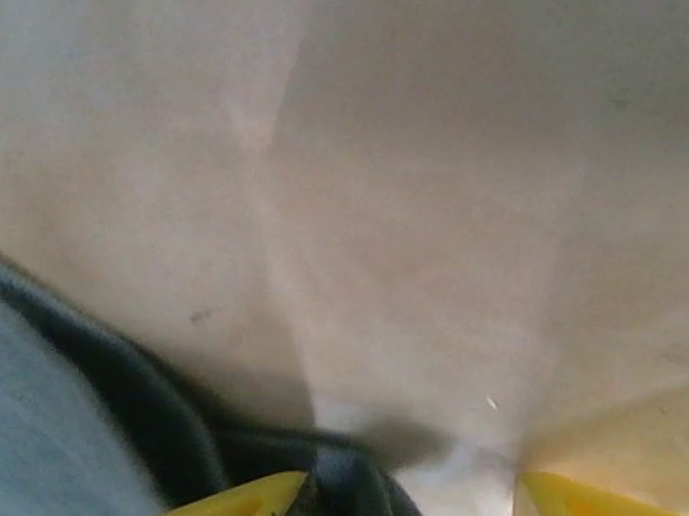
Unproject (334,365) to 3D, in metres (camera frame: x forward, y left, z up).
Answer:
(0.082, 0.001, -0.013)

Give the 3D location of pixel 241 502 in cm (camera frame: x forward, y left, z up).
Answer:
(8.3, 1.2, -2.9)

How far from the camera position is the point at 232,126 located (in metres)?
0.062

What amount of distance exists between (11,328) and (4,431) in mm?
29

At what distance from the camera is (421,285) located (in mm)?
68

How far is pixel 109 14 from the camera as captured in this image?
0.057 m

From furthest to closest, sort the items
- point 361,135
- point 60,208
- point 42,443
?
1. point 42,443
2. point 60,208
3. point 361,135

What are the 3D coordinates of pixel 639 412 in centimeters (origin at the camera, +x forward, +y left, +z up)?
(7.1, -3.2, -1.7)

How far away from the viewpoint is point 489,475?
0.294ft

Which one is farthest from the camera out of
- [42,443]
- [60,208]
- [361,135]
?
[42,443]

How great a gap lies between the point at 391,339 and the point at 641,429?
0.096 feet

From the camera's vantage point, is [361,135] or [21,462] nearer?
[361,135]

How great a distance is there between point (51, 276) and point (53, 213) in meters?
0.012

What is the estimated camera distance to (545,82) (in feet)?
0.159

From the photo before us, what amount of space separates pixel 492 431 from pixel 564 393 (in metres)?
0.013

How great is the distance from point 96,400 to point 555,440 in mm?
64

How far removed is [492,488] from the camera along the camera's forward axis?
92 millimetres

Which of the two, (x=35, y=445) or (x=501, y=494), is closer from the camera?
(x=501, y=494)

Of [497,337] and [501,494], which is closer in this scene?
[497,337]

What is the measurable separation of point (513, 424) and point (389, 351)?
1.8 centimetres

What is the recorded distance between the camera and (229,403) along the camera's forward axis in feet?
0.321

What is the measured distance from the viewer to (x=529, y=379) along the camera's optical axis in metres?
0.073

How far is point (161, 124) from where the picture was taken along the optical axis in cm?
6.4
